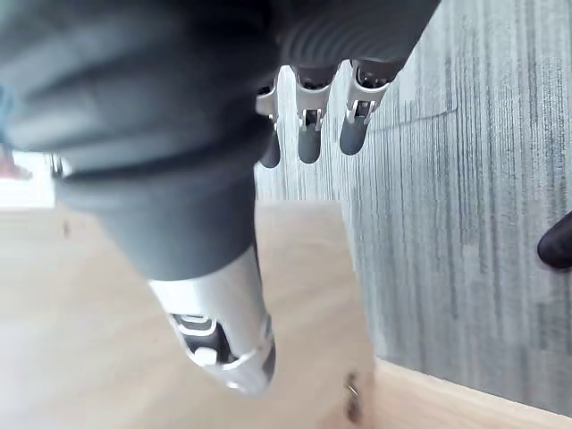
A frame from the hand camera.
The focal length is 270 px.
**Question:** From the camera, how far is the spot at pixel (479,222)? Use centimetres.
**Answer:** 55 centimetres

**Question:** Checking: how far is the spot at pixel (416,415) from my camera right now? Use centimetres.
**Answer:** 61 centimetres

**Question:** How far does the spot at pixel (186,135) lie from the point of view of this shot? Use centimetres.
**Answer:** 5 centimetres

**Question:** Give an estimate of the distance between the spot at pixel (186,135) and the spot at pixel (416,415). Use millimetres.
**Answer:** 793 millimetres

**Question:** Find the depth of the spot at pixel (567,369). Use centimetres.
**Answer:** 47 centimetres

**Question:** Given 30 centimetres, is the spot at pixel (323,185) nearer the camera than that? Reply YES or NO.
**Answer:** NO

